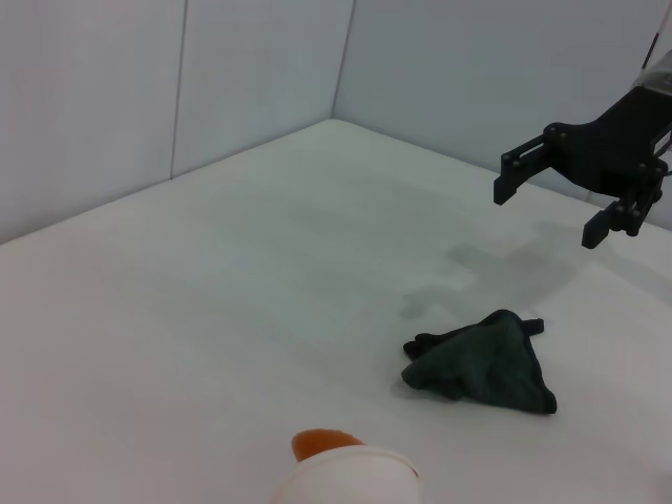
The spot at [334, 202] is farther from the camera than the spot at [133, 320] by 0.252 m.
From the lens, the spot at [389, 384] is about 0.447 m away.
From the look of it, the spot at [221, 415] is 0.388 m from the camera.
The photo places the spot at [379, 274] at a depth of 0.581 m.
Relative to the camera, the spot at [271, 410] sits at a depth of 0.401 m.
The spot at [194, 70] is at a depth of 0.632 m.
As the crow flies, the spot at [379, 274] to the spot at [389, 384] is 0.153 m.
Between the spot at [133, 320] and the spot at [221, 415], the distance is 0.107 m.
